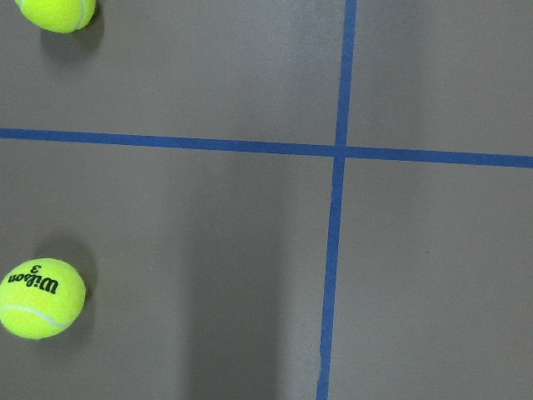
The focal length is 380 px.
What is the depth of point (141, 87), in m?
0.372
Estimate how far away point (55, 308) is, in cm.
31.9
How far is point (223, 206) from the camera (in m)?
0.361
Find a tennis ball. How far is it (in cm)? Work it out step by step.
Pixel: (43, 292)
Edge pixels: (42, 258), (42, 337)
Apparent span = 337 - 258 = 79 px
Physical span ≈ 6.6 cm
Distance = focal length × physical span / apparent span = 380 × 6.6 / 79 = 31.7 cm
